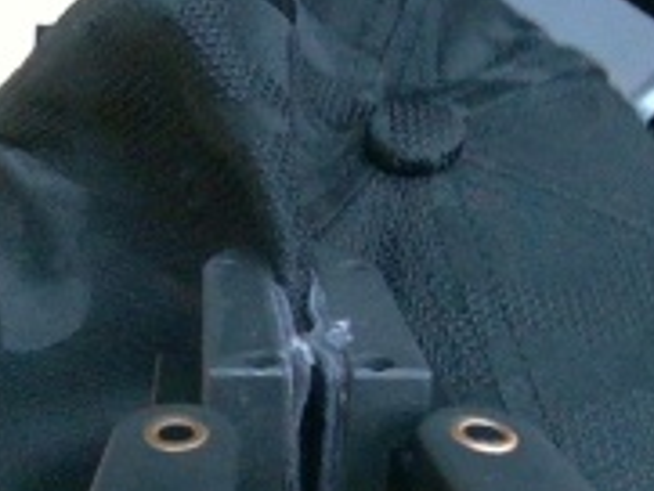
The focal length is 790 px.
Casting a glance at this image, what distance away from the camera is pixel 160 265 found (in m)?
0.123

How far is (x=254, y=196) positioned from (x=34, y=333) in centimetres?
4.0

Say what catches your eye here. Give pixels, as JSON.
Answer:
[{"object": "top button", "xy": [417, 131]}]

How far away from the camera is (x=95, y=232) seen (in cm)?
12.7

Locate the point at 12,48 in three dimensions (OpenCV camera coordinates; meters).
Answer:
(-0.107, -0.067, 0.257)

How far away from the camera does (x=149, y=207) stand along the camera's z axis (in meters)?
0.127

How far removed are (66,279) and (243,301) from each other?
4.4cm

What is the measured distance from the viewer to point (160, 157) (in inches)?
4.93

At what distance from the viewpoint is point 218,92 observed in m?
0.117

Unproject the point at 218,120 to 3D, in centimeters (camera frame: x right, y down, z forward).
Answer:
(-1.6, -1.9, 11.7)

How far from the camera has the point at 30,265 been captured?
0.408ft

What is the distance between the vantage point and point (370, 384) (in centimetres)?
8.1

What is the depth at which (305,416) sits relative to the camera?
3.37 inches
